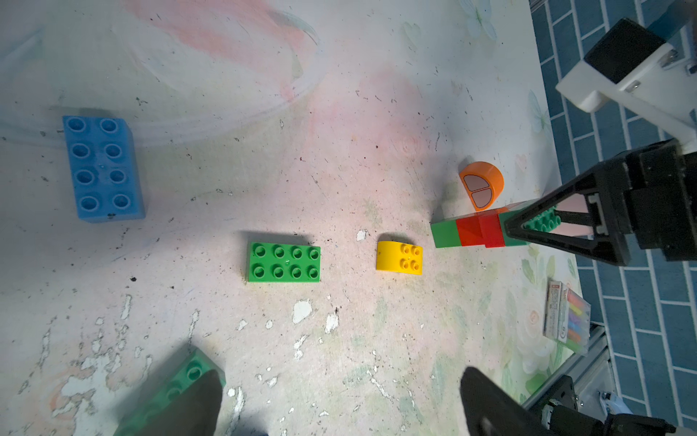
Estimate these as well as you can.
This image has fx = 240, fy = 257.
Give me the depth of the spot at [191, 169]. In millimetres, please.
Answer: 204 mm.
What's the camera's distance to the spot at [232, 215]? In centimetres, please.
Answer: 22 cm.
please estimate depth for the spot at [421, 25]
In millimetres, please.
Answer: 357 mm.
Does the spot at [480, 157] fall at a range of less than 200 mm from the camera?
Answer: No.
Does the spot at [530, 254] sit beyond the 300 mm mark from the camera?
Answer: Yes.
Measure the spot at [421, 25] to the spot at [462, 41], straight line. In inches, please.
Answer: 4 in.
